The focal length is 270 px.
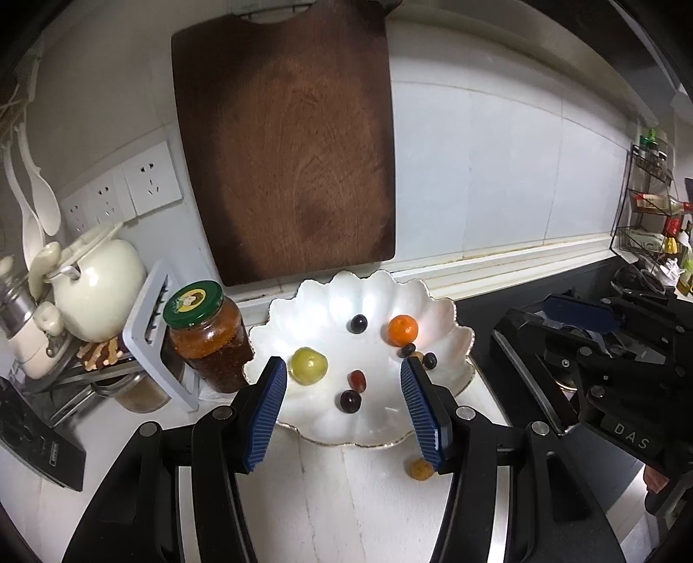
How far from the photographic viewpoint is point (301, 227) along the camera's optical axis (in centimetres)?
35.1

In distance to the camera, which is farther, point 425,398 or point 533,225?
point 533,225

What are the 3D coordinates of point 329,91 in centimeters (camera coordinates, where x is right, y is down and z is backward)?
(-1.7, -24.1, -24.9)

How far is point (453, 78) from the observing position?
0.27 m

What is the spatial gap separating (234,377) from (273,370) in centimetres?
25.9

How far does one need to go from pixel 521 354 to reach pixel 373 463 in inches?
9.58

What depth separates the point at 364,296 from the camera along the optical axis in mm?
433

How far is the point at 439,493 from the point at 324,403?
0.18 m

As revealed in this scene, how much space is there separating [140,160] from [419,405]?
0.42m

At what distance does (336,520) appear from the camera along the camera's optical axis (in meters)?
0.20

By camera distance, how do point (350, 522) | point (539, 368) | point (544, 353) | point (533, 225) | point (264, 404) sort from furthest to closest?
point (533, 225), point (539, 368), point (350, 522), point (544, 353), point (264, 404)

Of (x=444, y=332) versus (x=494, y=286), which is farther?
(x=494, y=286)

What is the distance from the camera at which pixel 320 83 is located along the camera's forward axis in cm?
24.1

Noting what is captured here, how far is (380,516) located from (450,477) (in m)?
0.09

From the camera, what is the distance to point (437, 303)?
369 millimetres

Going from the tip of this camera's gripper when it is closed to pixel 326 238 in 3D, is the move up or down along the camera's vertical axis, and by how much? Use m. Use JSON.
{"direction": "up", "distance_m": 0.112}

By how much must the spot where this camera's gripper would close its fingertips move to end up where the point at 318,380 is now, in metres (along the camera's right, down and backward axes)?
(-0.032, 0.077, -0.203)

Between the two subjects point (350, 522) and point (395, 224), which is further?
point (395, 224)

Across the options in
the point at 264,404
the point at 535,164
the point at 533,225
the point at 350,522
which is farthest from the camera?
the point at 533,225

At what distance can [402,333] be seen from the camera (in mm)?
361

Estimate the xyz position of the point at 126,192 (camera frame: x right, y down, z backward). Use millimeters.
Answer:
(-318, -150, -273)

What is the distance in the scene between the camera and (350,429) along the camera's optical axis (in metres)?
0.28

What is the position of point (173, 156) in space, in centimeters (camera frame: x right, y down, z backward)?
(-23.1, -18.7, -27.3)

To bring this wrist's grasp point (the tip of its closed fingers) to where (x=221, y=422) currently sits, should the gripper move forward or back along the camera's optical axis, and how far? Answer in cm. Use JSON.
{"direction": "back", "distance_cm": 6.0}

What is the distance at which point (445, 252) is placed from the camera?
46.1 centimetres

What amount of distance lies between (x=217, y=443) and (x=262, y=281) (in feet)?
1.26

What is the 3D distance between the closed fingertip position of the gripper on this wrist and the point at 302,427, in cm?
16.7
